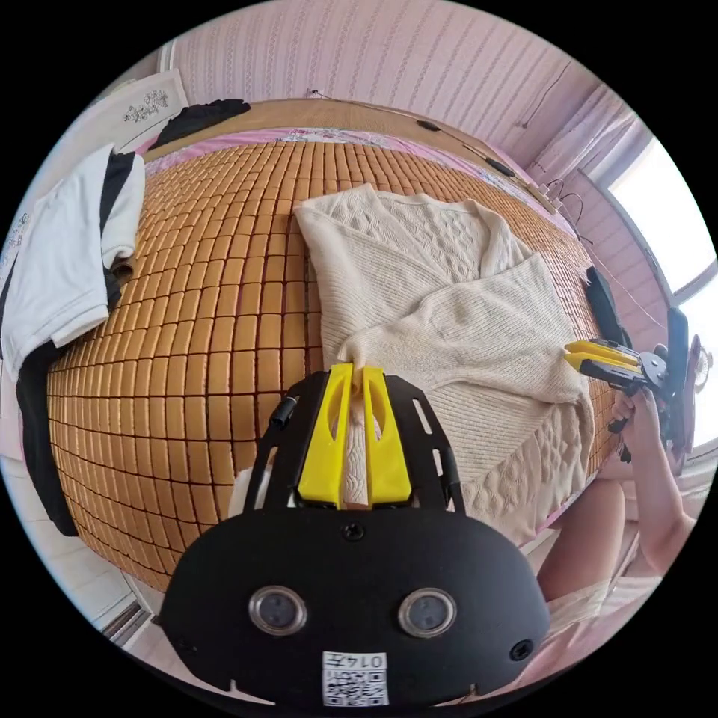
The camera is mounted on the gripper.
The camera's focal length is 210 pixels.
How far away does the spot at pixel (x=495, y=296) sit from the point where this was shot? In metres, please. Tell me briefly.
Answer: The distance between the lens and the spot at pixel (x=495, y=296) is 0.250 metres.
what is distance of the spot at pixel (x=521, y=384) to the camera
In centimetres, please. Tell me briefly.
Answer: Seen from the camera, the spot at pixel (x=521, y=384) lies at a depth of 21.1 centimetres.
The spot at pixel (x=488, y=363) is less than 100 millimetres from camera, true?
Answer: No
